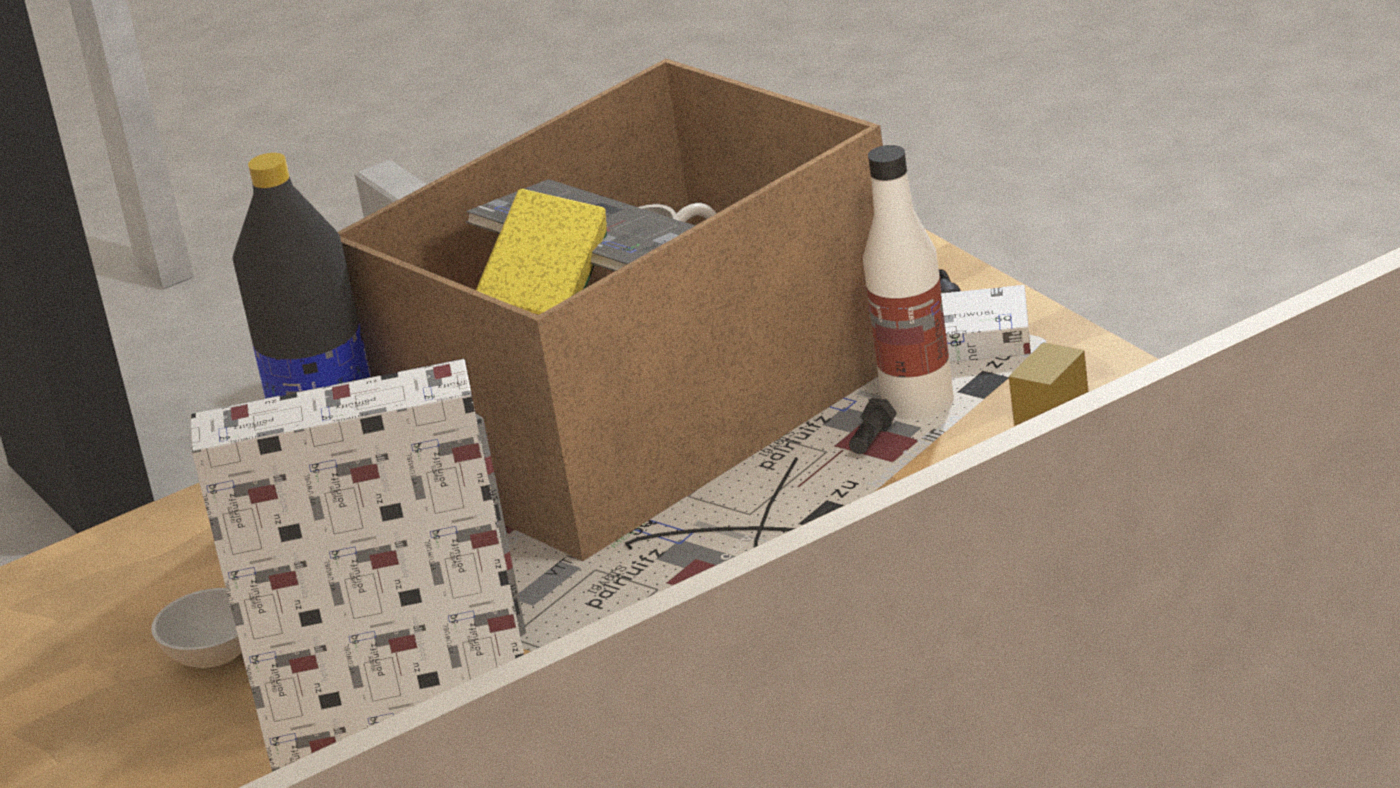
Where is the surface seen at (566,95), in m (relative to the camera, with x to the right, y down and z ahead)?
(-0.201, -0.448, 5.243)

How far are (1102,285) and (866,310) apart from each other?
163.0cm

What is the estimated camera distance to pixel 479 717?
208.7 centimetres

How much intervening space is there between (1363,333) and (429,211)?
858 mm

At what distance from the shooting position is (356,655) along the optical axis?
2456 millimetres

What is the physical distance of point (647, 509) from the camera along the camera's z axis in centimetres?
280.1

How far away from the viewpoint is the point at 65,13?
19.055 feet

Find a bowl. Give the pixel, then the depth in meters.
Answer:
(198, 629), 2.745 meters

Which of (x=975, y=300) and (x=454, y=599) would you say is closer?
(x=454, y=599)

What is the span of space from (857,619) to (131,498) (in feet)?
7.245

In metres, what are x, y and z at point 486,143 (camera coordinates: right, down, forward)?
(-0.314, -0.369, 5.137)

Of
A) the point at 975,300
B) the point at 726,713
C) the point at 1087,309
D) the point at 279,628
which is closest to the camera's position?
the point at 726,713

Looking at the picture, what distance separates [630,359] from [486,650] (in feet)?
1.161

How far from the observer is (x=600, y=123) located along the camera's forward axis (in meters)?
3.001

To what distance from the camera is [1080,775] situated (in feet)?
7.828

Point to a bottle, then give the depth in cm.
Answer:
(905, 296), 282.5 cm

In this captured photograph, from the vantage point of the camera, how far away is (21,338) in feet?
13.746

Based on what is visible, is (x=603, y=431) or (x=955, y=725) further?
(x=603, y=431)

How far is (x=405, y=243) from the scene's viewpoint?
2.885 meters
